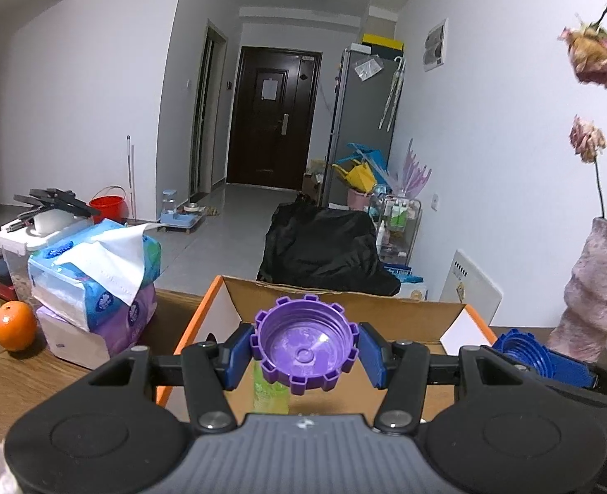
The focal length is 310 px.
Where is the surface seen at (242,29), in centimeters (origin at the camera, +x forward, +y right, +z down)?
(366.2, -90.5, -319.2)

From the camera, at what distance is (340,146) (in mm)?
2706

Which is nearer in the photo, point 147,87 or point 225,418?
point 225,418

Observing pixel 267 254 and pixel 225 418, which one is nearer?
pixel 225 418

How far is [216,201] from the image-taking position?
354.7 cm

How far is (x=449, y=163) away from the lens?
1.492m

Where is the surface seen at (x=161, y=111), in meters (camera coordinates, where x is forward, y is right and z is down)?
(2.203, -1.174, -1.129)

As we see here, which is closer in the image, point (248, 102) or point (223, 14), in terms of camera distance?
point (223, 14)

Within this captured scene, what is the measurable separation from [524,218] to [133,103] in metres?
2.734

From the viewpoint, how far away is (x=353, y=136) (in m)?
2.683

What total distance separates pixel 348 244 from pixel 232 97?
3.663 metres

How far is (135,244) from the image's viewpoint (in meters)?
0.277

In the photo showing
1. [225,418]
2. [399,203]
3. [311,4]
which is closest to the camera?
[225,418]

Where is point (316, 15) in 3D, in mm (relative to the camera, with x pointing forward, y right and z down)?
(3404, 170, -3204)

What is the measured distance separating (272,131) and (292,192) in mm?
960

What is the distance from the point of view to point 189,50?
7.826 ft

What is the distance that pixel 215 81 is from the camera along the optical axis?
3399mm

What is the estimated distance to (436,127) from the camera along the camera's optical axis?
169.9 centimetres

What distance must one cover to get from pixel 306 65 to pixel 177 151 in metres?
2.409

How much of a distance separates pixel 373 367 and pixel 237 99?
15.313 ft

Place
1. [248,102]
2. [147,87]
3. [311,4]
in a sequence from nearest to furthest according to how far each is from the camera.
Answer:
[147,87] < [311,4] < [248,102]

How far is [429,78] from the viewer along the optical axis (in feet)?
5.907

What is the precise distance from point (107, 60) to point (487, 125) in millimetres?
2864
